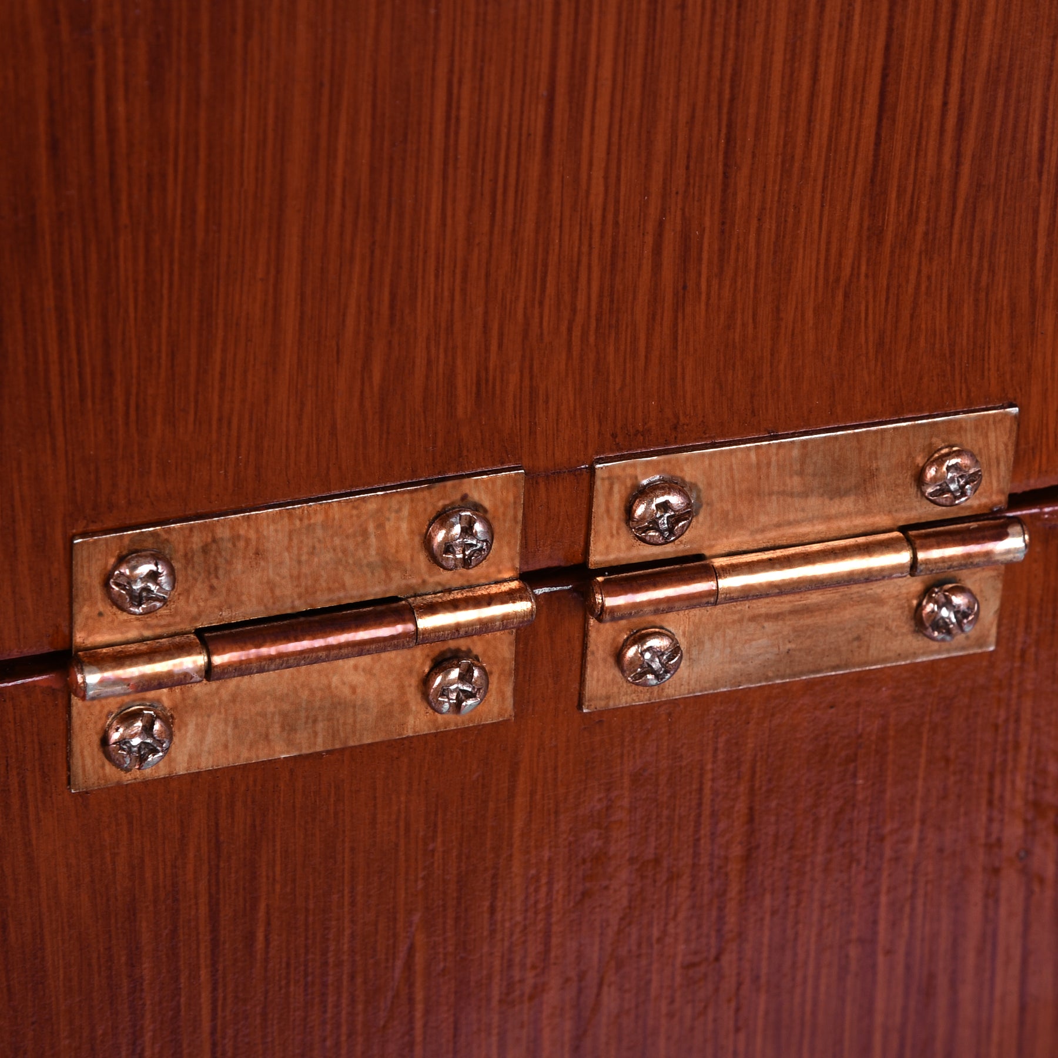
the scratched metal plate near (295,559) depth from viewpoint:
0.205 m
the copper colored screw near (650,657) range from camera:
0.222 m
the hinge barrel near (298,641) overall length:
0.037 m
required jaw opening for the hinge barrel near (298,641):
0.004 m
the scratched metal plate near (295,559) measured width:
0.008 m
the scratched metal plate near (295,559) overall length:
0.036 m
